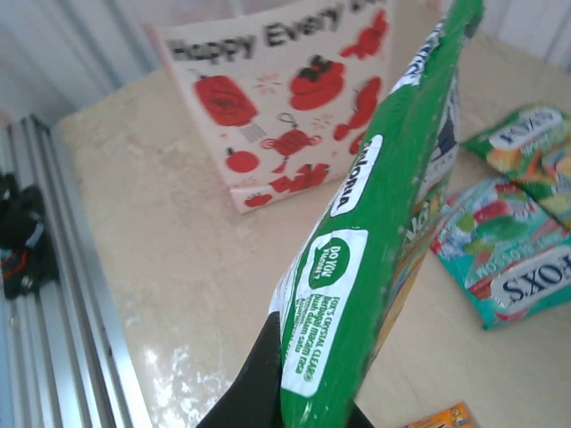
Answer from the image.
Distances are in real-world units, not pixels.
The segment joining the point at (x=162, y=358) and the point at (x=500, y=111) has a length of 54.3cm.
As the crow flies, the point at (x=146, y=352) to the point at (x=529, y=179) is 47.8cm.
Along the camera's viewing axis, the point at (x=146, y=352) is 39.8cm out.
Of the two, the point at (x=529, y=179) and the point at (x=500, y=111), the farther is the point at (x=500, y=111).
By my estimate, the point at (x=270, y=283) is 41.3cm from the camera.
